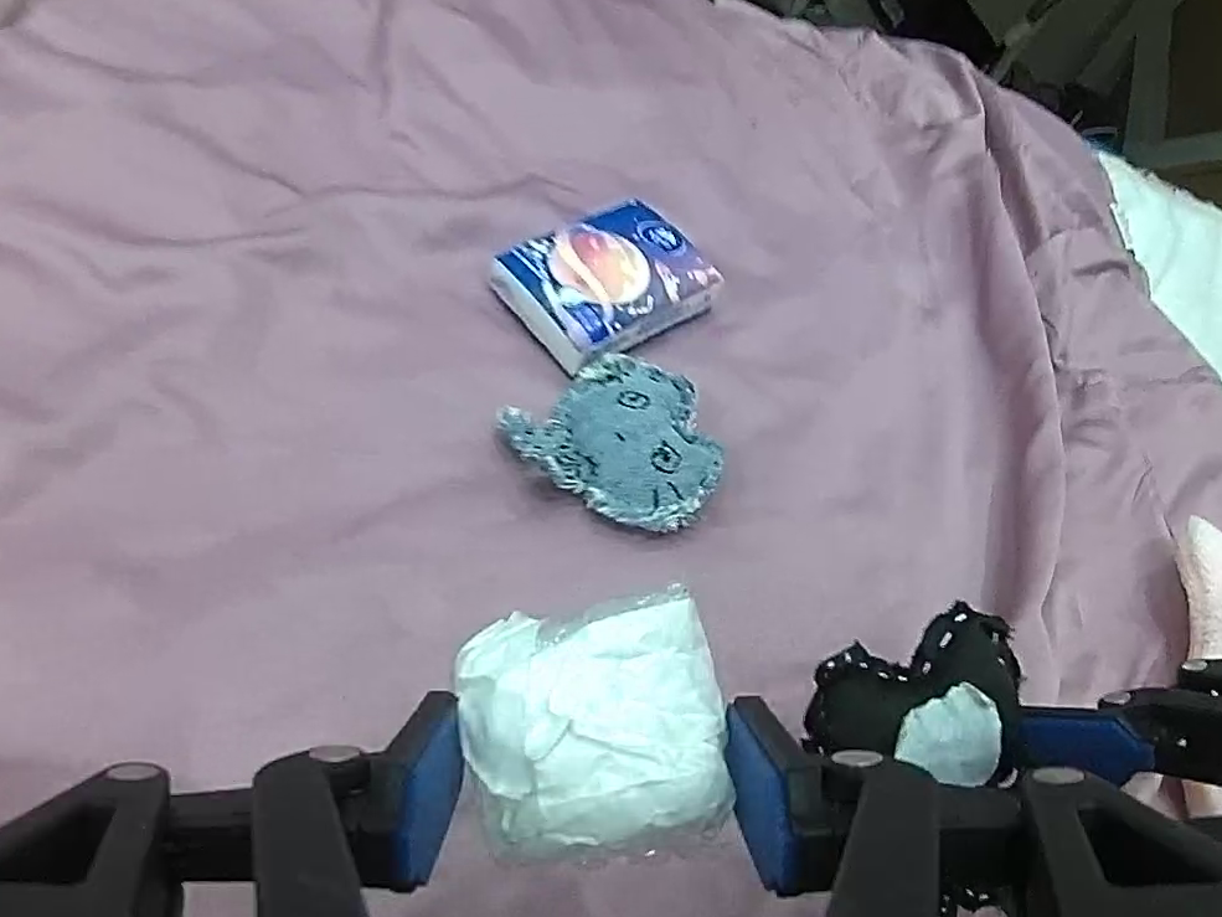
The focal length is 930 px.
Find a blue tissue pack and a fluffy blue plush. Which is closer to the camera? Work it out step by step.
Blue tissue pack: pixel (618, 276), depth ~ 33.3 cm
Fluffy blue plush: pixel (618, 438), depth ~ 29.9 cm
Compare the depths: 29.9 < 33.3
Answer: fluffy blue plush
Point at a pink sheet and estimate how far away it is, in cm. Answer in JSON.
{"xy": [66, 377], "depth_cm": 26.8}
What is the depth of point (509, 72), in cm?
39.8
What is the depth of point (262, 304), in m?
0.304
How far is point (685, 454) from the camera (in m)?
0.300
